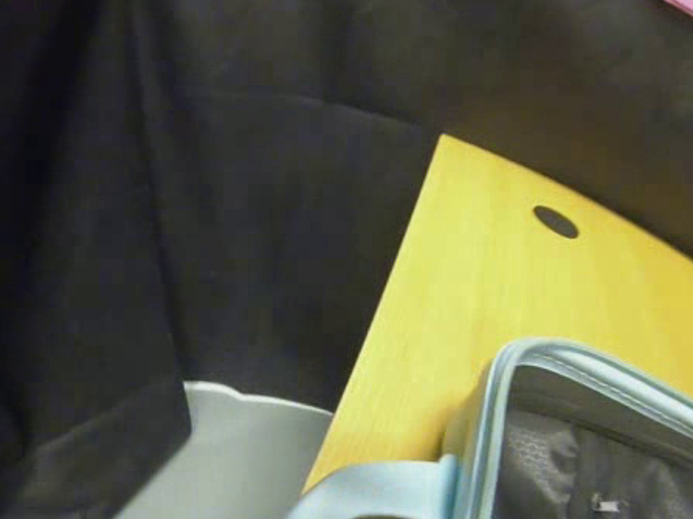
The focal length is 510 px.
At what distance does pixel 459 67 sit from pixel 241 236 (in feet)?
1.322

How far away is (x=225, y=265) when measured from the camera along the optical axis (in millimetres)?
753

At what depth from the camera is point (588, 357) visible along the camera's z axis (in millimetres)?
204

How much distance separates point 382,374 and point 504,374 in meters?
0.096

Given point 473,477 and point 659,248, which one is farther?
point 659,248

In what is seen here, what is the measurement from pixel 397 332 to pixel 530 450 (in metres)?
0.118

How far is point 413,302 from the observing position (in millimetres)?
323

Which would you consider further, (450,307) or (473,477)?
(450,307)

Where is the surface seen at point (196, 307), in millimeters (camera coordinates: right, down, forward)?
(-259, 89, 825)

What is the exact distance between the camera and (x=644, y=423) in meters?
0.205

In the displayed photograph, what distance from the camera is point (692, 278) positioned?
536 millimetres

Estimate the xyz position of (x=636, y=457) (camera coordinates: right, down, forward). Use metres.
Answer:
(0.158, 0.104, 0.210)

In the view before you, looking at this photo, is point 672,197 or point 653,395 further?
point 672,197

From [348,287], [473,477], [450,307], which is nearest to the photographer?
[473,477]

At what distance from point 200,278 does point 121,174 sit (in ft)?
0.891

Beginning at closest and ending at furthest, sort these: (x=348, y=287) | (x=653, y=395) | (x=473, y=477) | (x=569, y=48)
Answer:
(x=473, y=477)
(x=653, y=395)
(x=569, y=48)
(x=348, y=287)

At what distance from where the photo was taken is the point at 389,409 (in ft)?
0.807

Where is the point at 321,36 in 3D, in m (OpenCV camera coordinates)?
(-0.017, -0.294, 0.517)

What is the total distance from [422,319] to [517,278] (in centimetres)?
11.7

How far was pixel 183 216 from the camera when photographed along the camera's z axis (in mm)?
698

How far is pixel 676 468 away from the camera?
0.208 m

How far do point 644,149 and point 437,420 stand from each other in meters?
0.484

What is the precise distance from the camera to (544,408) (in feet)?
0.715
